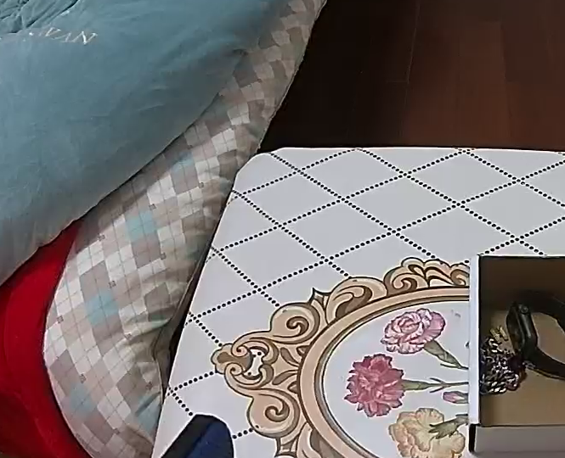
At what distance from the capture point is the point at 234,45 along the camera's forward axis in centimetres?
57.7

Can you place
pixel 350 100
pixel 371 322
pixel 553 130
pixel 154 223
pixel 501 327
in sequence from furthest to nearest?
1. pixel 350 100
2. pixel 553 130
3. pixel 154 223
4. pixel 371 322
5. pixel 501 327

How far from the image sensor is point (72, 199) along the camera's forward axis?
46.3cm

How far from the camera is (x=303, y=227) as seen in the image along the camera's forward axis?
1.546 ft

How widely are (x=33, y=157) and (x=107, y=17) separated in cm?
17.4

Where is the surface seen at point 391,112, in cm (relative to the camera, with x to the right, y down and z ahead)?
(24.6, -27.6, 118.9)

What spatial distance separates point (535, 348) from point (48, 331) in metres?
0.405

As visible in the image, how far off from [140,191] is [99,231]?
0.060 metres

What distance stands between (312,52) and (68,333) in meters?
1.178

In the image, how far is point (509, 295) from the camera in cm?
34.7

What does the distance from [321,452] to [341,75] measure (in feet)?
3.725

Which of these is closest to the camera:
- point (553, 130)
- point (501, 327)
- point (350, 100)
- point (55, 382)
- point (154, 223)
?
point (501, 327)

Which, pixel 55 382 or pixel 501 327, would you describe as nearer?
pixel 501 327

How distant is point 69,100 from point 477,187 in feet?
1.283

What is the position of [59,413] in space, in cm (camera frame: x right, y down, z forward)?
(-22.4, 16.4, 44.6)

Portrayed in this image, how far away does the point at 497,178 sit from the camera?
444 mm

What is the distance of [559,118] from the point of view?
1.049 m

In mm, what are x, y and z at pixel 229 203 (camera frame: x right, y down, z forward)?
(-53, -25, 519)

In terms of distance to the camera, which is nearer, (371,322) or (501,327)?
(501,327)

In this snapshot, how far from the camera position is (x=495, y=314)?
1.188 feet

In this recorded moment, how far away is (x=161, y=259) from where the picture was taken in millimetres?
500

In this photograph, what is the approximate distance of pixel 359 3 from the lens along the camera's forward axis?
1547mm

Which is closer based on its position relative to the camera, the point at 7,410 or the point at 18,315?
the point at 18,315
